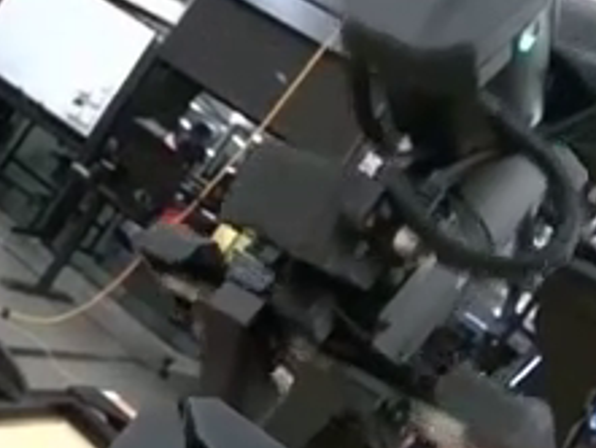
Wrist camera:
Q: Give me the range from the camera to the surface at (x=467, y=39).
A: About 11.8 inches from the camera.
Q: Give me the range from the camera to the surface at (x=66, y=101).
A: About 164.5 inches from the camera.
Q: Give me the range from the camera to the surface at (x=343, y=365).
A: About 12.5 inches from the camera.
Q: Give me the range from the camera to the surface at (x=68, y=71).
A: About 165.2 inches from the camera.
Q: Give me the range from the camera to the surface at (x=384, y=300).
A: About 12.6 inches from the camera.
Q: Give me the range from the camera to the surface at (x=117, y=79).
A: About 165.0 inches from the camera.
